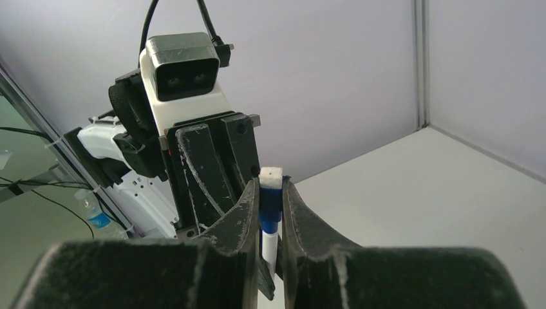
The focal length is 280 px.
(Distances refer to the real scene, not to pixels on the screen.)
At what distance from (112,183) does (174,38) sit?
426 millimetres

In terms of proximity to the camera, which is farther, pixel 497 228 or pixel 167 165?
pixel 497 228

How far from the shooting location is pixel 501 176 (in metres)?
0.658

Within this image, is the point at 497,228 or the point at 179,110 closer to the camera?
the point at 179,110

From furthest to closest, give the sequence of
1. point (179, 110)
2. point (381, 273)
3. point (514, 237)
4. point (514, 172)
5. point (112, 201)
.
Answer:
point (112, 201) → point (514, 172) → point (514, 237) → point (179, 110) → point (381, 273)

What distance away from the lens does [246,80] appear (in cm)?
75.0

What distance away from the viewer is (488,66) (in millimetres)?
658

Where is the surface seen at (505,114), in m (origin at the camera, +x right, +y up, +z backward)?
(0.558, 0.098, -0.666)

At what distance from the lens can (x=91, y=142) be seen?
445 millimetres

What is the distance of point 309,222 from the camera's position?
3.54 inches

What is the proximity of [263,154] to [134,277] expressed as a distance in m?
0.836

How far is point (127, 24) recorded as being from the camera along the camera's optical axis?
61.5 cm

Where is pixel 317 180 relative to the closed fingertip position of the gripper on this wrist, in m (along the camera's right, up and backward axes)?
(0.129, -0.062, -0.698)

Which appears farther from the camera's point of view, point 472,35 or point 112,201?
point 112,201

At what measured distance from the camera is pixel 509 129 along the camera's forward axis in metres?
0.672

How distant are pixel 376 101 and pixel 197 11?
22.79 inches

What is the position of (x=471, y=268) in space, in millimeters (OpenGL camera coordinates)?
(23, -13, -32)

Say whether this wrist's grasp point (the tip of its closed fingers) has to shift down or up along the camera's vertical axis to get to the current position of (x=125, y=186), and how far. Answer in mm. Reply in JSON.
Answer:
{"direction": "down", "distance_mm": 42}

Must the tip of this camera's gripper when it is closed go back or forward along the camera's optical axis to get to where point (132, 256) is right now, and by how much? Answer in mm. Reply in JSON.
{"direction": "back", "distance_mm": 117}

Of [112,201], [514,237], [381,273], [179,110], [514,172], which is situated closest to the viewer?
[381,273]

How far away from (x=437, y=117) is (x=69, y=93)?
1.037 m

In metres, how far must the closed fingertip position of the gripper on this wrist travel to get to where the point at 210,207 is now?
0.074

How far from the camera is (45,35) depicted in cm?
58.6

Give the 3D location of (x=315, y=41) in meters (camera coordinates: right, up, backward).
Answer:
(0.108, 0.306, -0.748)

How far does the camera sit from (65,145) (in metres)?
0.677

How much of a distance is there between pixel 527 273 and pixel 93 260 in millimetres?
662

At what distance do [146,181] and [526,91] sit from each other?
82.0cm
